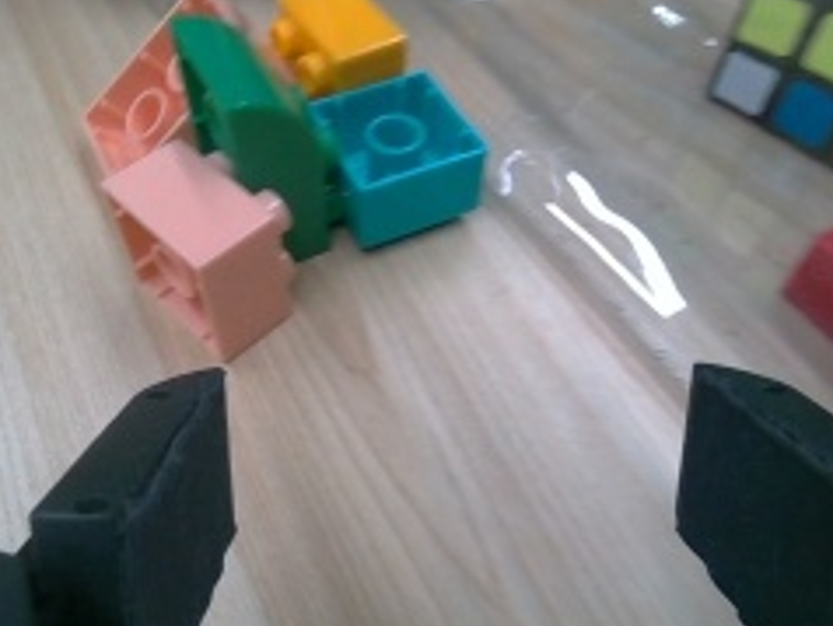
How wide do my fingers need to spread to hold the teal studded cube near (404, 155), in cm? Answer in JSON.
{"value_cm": 3.3}
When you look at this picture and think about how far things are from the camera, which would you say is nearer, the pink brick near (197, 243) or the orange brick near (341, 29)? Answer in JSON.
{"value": "pink brick"}
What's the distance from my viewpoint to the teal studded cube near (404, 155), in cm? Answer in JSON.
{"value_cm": 17.0}
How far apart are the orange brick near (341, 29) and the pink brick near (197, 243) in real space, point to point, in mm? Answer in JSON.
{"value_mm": 72}
